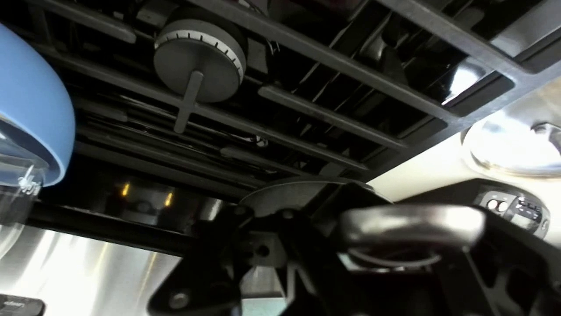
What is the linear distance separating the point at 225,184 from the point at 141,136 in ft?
0.358

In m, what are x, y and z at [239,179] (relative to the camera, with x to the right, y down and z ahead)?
(-0.046, 0.021, 0.357)

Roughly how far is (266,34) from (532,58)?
6.04 inches

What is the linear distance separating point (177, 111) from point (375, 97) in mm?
166

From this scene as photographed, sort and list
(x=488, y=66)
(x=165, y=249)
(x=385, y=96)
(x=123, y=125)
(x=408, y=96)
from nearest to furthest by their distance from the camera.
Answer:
1. (x=488, y=66)
2. (x=408, y=96)
3. (x=385, y=96)
4. (x=123, y=125)
5. (x=165, y=249)

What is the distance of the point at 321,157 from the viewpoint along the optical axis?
0.982 feet

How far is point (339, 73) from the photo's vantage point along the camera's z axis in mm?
248

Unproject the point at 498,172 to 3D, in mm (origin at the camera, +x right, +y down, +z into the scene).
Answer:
(224, 13, 331)

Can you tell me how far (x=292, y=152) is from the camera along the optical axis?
321 millimetres

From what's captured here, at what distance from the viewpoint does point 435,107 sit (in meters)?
0.224

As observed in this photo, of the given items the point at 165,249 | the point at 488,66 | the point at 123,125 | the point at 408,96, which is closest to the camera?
the point at 488,66

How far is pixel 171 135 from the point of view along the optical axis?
0.309m

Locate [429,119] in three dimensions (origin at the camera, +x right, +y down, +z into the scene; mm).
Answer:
(111, -31, 243)

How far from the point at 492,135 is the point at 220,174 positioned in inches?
10.34

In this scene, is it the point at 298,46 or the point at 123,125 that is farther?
the point at 123,125

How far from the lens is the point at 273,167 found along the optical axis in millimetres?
330

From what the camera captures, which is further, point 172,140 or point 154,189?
point 154,189

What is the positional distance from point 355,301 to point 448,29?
0.156 metres

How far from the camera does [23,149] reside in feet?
0.659

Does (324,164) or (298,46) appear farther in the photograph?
(324,164)

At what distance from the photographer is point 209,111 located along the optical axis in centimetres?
25.8

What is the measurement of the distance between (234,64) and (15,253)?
10.94 inches

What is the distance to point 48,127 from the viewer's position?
0.646ft
